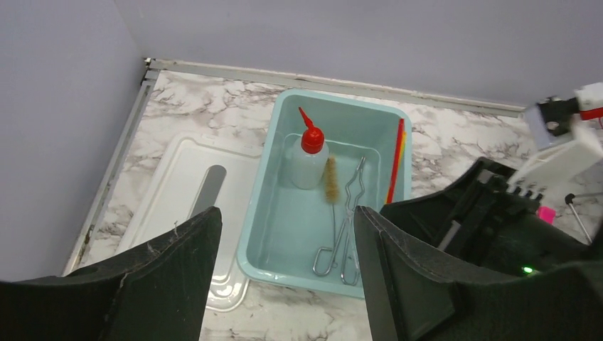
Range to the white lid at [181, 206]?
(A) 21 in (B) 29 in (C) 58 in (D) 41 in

(A)

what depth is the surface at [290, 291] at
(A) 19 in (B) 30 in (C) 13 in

(A)

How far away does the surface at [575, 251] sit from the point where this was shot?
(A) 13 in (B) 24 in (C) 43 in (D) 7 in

(D)

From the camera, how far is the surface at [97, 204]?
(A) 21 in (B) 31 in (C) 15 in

(A)

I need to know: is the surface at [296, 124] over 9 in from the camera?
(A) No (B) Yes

(B)

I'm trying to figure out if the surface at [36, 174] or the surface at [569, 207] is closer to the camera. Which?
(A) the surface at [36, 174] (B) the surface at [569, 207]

(A)

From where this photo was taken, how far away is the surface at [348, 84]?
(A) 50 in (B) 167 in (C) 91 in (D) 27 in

(D)

